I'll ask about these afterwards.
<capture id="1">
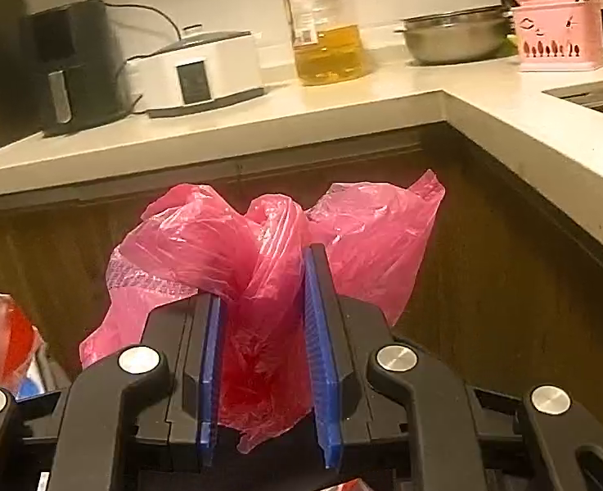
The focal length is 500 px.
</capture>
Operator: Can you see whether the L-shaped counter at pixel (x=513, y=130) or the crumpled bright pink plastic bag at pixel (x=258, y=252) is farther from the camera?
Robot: Probably the L-shaped counter.
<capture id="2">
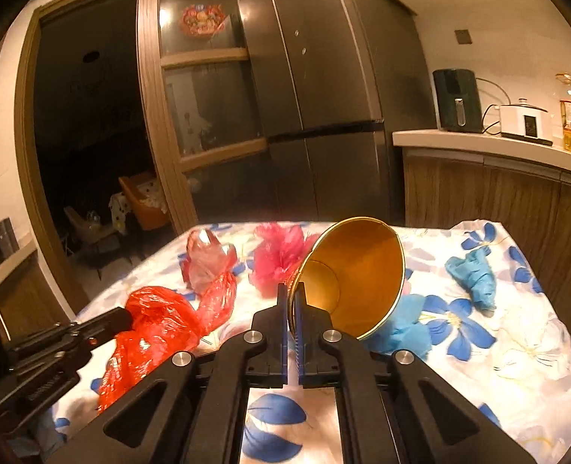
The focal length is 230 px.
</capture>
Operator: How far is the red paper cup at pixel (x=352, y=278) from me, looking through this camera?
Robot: Around 0.156 metres.
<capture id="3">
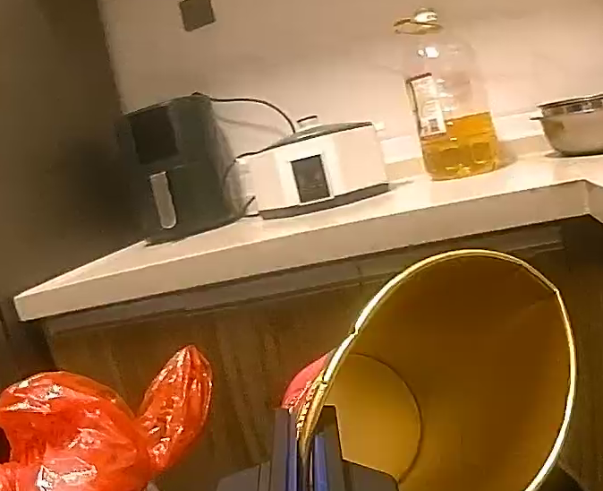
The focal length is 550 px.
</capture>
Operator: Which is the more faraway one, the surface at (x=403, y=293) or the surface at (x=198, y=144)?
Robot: The surface at (x=198, y=144) is deeper.
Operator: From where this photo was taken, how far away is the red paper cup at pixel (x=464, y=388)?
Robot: I'd say 0.154 metres.
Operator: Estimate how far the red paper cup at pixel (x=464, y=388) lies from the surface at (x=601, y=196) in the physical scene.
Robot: That's roughly 0.527 metres.
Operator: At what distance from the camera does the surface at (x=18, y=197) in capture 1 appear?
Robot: 0.822 metres or so.
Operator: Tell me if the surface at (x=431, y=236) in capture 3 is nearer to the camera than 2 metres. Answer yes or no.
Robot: Yes
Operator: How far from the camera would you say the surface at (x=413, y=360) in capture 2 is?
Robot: 0.061 metres, roughly.
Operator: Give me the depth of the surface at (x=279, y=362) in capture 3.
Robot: The camera is 0.845 metres from the surface at (x=279, y=362) in capture 3.
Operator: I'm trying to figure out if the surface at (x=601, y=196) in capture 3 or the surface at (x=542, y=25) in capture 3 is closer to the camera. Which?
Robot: The surface at (x=601, y=196) in capture 3 sits closer.
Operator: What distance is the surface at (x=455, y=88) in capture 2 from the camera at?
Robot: It's roughly 0.657 metres from the lens.
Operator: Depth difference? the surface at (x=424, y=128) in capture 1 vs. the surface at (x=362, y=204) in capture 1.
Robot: by 0.585 metres
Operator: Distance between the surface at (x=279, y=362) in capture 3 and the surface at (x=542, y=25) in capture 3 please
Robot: About 0.964 metres.
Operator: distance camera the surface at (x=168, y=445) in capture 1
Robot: About 0.072 metres from the camera.
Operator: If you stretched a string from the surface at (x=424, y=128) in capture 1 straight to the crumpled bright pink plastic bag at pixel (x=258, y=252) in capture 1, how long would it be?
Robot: approx 0.676 metres
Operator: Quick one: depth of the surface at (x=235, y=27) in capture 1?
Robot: 1.202 metres, roughly.
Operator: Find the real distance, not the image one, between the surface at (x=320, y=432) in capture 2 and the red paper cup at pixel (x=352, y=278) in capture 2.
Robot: Around 0.120 metres.
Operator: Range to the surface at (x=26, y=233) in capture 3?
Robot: 1.010 metres or so.
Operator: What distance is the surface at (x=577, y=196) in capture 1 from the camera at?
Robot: 0.328 metres from the camera.
